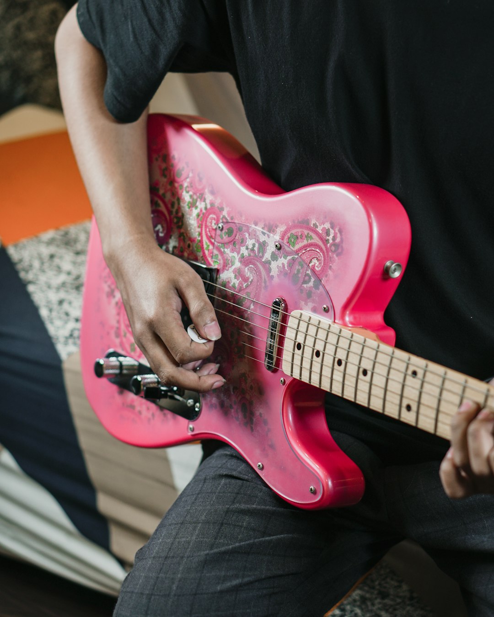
Question: If I'm looking through this camera, how far away is the pink guitar body, in inches? Roughly is fine. Digits only.
Answer: 34

Question: How wide does the pink guitar body measure, in inches? Roughly is fine. Digits only.
Answer: 13

